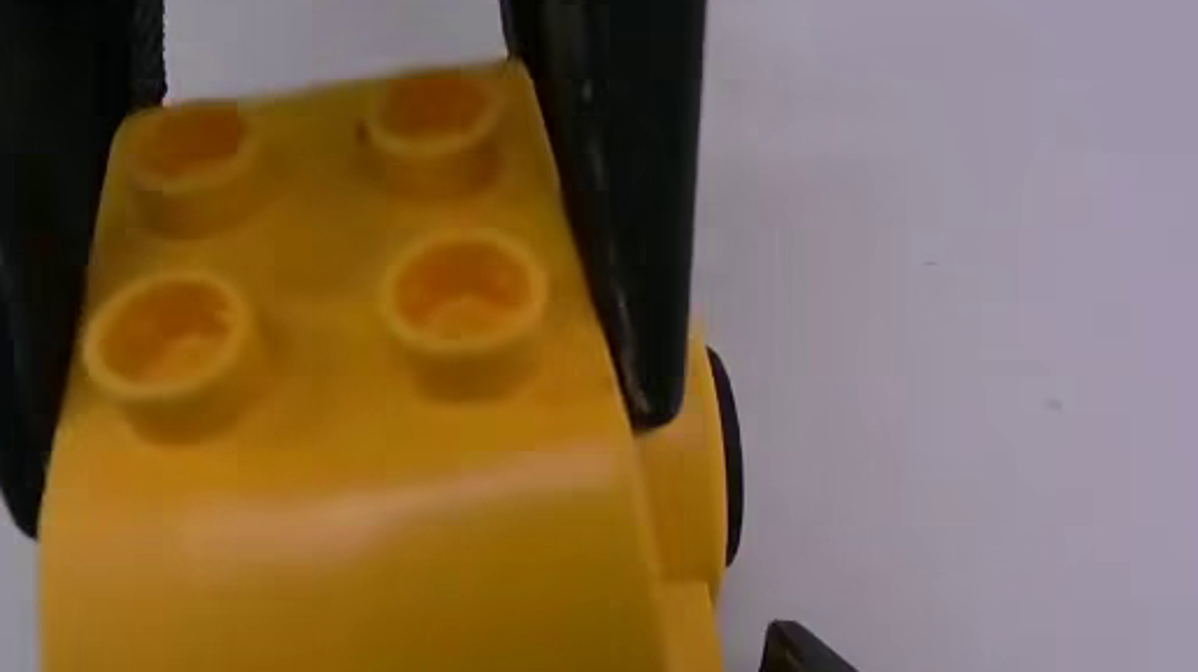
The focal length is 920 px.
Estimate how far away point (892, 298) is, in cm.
13.4
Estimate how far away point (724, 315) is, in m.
0.134
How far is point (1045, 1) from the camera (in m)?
0.174
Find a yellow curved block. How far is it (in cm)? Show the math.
Location: (354, 631)
Edges: (43, 519), (631, 442)
Apparent size = sqrt((631 - 43)**2 + (519 - 442)**2) = 593 px
True size ~ 3.2 cm
Distance from the camera = focal length * true size / apparent size = 920 * 3.2 / 593 = 5.0 cm
